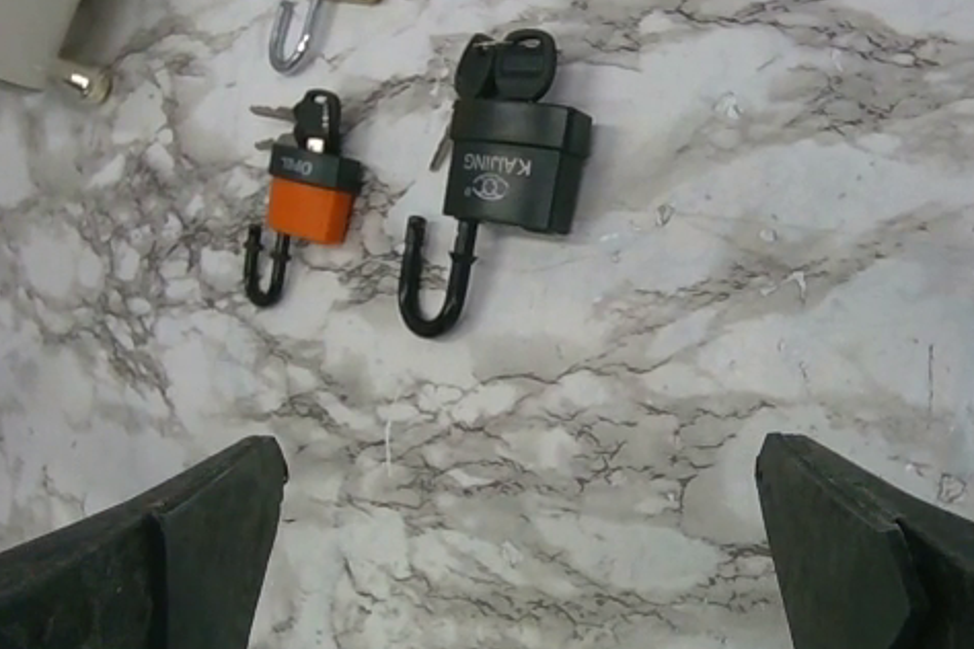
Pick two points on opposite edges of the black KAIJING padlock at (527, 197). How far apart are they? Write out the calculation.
True span ~ 5.4 cm
Edges: (448, 173), (573, 212)
Span in pixels = sqrt((573 - 448)**2 + (212 - 173)**2) = 131 px
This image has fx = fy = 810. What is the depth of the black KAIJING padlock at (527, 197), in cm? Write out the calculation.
Distance from the camera = focal length * true span / span in pixels = 810 * 5.4 / 131 = 33.4 cm
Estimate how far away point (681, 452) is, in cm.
28.9
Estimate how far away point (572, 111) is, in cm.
30.3
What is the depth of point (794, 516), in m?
0.129
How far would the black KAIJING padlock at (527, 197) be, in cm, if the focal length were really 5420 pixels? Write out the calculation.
Distance from the camera = focal length * true span / span in pixels = 5420 * 5.4 / 131 = 223.4 cm
